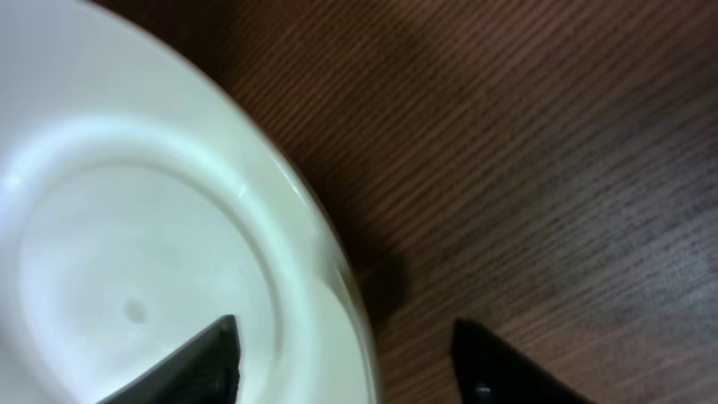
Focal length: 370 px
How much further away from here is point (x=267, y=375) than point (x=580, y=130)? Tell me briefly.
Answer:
From the viewpoint, point (x=267, y=375) is farther than point (x=580, y=130) by approximately 1.0 inches.
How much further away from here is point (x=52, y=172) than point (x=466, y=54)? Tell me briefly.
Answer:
From the viewpoint, point (x=52, y=172) is farther than point (x=466, y=54) by approximately 1.0 inches.
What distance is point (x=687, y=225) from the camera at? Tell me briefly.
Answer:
In camera coordinates, point (x=687, y=225) has a depth of 4.1 inches.
